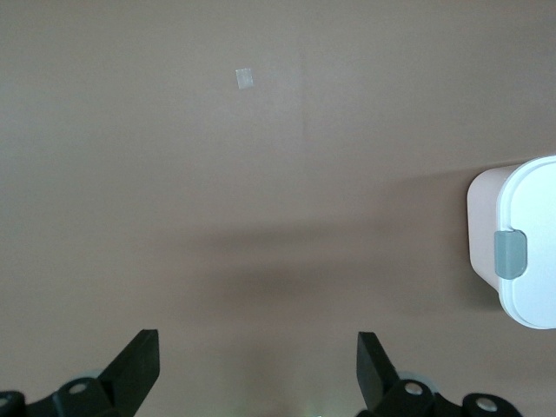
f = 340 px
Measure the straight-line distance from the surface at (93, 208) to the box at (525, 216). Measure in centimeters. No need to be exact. 64 cm
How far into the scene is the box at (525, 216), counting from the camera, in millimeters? 433 mm
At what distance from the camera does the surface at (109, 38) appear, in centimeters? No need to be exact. 50 cm
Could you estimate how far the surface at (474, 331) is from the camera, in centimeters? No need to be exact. 59 cm
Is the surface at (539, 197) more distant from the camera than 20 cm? yes
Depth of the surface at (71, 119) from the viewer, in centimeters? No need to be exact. 53 cm
